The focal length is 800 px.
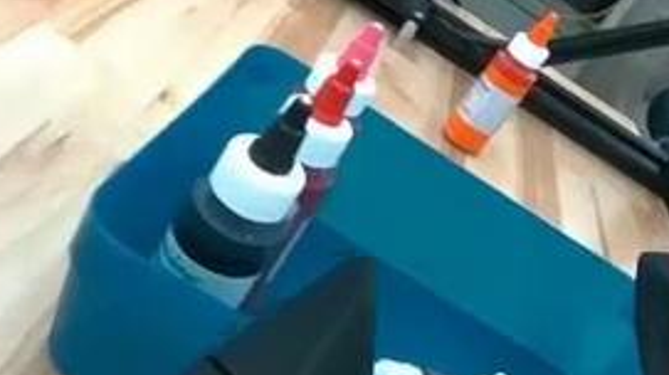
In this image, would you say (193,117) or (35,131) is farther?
(35,131)

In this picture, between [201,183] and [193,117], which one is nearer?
[201,183]

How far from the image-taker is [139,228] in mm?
300

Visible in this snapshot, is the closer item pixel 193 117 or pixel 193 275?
pixel 193 275

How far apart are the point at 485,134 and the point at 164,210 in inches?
13.23

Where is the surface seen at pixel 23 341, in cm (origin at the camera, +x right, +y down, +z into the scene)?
(-10.4, 5.2, 28.9)

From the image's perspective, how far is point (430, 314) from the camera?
422 millimetres

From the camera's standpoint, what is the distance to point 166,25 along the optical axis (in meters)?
0.513

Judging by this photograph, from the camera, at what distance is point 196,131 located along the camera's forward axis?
334 mm

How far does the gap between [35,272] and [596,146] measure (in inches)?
23.08

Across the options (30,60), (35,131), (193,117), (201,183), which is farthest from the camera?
(30,60)

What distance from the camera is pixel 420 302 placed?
0.428 metres

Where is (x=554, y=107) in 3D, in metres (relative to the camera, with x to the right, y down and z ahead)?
(0.215, -0.078, 0.759)

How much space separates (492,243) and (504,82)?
0.189m

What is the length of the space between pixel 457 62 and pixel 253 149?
1.715 feet

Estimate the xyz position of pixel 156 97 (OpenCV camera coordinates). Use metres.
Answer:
(-0.094, -0.049, 0.447)

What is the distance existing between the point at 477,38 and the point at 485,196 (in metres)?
0.379

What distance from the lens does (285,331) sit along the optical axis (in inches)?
3.26

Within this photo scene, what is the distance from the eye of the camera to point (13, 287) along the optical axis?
11.98 inches

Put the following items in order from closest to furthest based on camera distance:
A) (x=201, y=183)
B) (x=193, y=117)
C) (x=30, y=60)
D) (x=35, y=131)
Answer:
(x=201, y=183) < (x=193, y=117) < (x=35, y=131) < (x=30, y=60)

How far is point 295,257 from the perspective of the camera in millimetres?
402

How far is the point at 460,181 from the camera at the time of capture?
41.0 cm

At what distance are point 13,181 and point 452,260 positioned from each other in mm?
216
